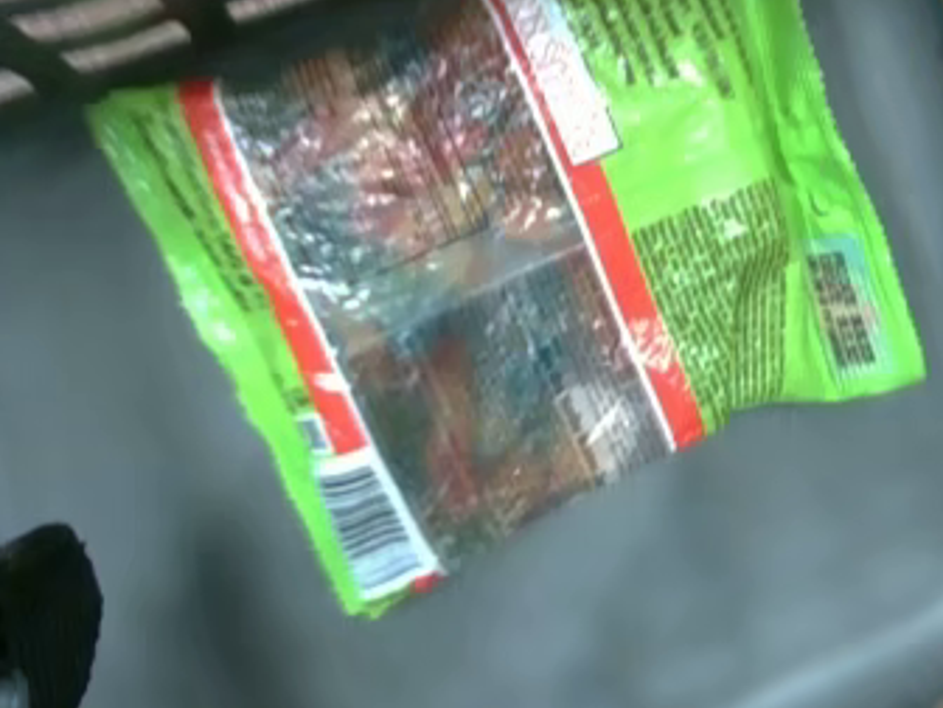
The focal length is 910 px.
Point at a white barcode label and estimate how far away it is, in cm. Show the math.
Pixel: (366, 507)
Endpoints: (348, 456), (401, 589)
Span in pixels = √((401 - 348)² + (589 - 456)²) = 143 px
Actual span ≈ 3.6 cm
Distance from the camera = focal length × actual span / span in pixels = 910 × 3.6 / 143 = 22.9 cm
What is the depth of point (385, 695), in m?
0.24
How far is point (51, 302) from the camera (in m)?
0.23
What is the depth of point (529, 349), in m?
0.22
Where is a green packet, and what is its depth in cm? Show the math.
Pixel: (515, 226)
Endpoints: (222, 363), (832, 121)
Span in pixels = √((832 - 222)² + (363 - 121)²) = 656 px
Actual span ≈ 16.4 cm
Distance from the camera = focal length × actual span / span in pixels = 910 × 16.4 / 656 = 22.7 cm
